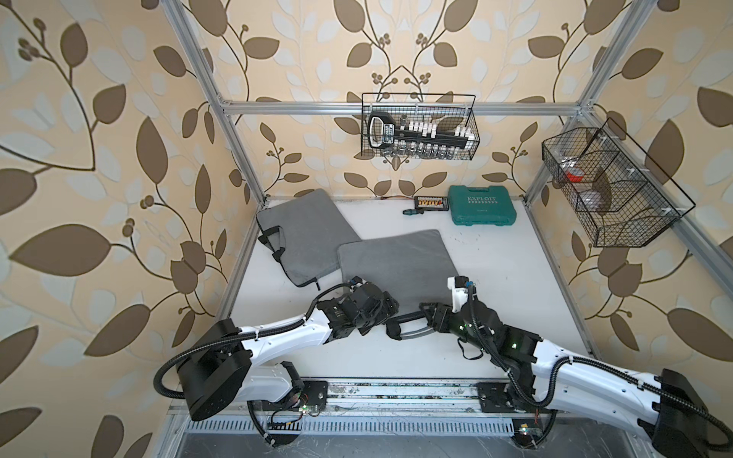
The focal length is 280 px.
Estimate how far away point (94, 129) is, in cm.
54.8
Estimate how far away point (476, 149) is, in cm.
86.7
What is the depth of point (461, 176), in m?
1.185
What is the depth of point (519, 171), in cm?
116.1
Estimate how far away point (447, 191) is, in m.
1.227
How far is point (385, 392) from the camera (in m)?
0.768
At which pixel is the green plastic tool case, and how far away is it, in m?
(469, 205), 1.142 m
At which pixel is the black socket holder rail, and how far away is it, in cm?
(383, 130), 85.8 cm
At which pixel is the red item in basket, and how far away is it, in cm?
(575, 174), 82.5 cm
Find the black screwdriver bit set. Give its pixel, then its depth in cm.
(438, 204), 119.0 cm
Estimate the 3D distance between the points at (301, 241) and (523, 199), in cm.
97.5
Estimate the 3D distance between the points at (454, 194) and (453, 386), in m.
0.731
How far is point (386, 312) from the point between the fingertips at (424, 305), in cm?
11.6
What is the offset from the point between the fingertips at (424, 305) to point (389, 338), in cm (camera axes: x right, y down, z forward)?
-9.6, 12.1, 6.8
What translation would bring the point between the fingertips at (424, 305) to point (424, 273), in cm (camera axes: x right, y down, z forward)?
2.7, -5.9, 16.9
